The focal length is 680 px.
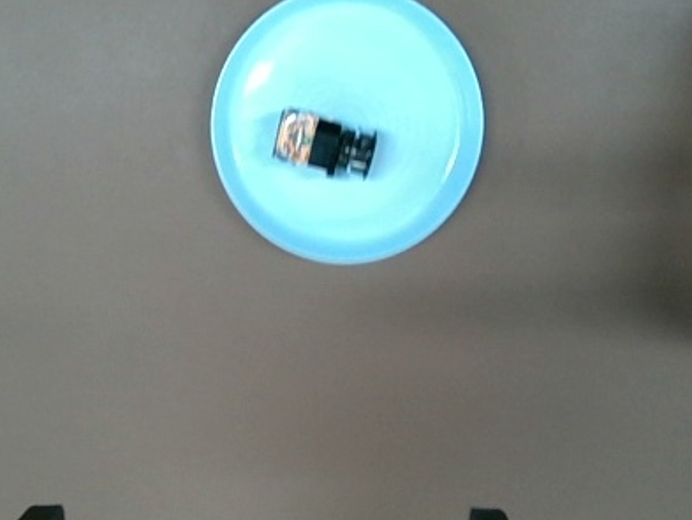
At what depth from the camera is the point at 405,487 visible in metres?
0.555

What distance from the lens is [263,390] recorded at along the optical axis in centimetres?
53.3

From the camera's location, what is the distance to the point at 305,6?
0.461 metres

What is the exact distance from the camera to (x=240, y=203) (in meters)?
0.480

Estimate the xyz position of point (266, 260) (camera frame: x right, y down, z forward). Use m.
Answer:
(-0.060, 0.000, 0.511)

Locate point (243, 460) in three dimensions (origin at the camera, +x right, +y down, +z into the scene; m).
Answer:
(-0.084, 0.164, 0.547)

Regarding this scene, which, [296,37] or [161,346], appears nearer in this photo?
[296,37]

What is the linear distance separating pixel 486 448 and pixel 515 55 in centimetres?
29.9

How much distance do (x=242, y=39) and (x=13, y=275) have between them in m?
0.249

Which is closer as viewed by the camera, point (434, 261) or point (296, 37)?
point (296, 37)

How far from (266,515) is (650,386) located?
32.5 centimetres

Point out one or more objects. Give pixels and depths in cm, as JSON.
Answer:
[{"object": "blue plate", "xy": [430, 59], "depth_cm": 47.4}, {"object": "orange switch", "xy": [326, 143], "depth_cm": 45.8}]

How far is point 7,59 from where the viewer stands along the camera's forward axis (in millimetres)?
474

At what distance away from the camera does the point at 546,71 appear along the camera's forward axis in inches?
19.11

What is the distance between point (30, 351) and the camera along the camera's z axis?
0.522 meters

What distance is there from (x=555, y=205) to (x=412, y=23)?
165 mm

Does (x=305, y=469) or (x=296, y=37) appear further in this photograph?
(x=305, y=469)

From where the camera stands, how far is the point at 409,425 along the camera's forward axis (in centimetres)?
54.3
